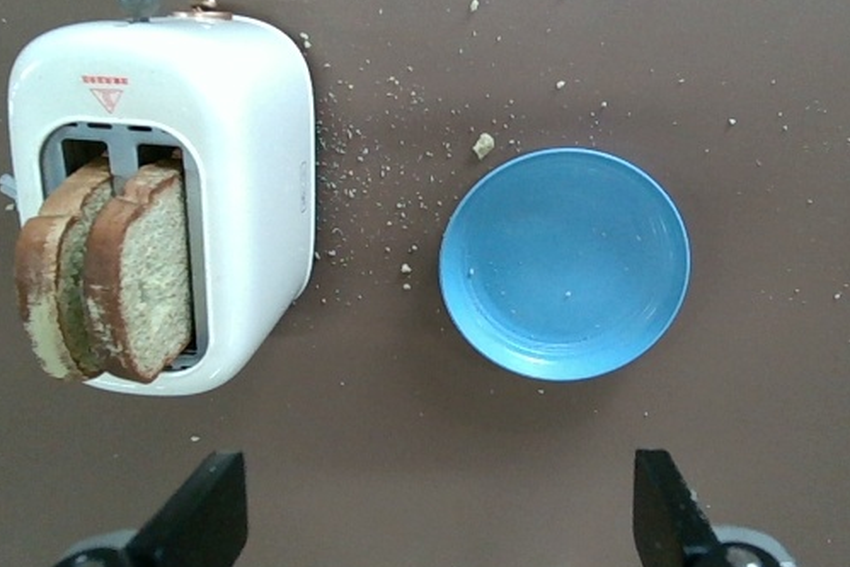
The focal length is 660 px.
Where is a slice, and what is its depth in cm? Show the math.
Location: (135, 249)
Edge pixels: (130, 180), (143, 382)
Span in the image = √((143 - 130)² + (382 - 180)²) = 202 px
Real span ≈ 10.5 cm
Distance = focal length × real span / span in the image = 660 × 10.5 / 202 = 34.3 cm
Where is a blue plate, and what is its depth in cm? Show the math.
Location: (568, 249)
Edge pixels: (478, 350), (649, 179)
Span in the image = √((649 - 478)² + (350 - 179)²) = 242 px
Real span ≈ 19.3 cm
Distance = focal length × real span / span in the image = 660 × 19.3 / 242 = 52.6 cm
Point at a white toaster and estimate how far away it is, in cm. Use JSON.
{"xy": [203, 84], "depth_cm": 34.5}
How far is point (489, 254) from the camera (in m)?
0.535
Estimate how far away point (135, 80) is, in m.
0.341
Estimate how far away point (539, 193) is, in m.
0.517
